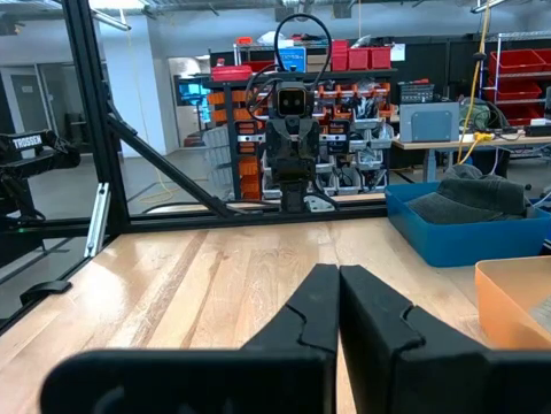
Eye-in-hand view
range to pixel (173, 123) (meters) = 4.91
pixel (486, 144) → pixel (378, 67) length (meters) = 0.82
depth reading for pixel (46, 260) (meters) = 2.89
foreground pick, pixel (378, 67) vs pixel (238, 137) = pixel (378, 67)
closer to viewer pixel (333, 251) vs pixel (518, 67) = pixel (333, 251)
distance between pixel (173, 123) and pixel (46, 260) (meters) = 2.54
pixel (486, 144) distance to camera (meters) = 2.22
